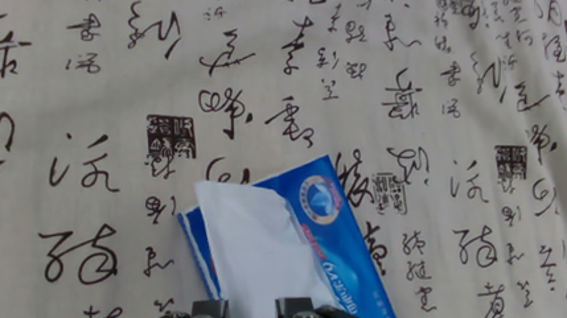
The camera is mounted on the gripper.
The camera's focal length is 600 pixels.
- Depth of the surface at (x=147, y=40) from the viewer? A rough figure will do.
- about 38 centimetres
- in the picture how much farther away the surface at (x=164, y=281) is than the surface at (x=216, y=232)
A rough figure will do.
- about 7 centimetres
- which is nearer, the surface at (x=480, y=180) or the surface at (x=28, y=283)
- the surface at (x=28, y=283)
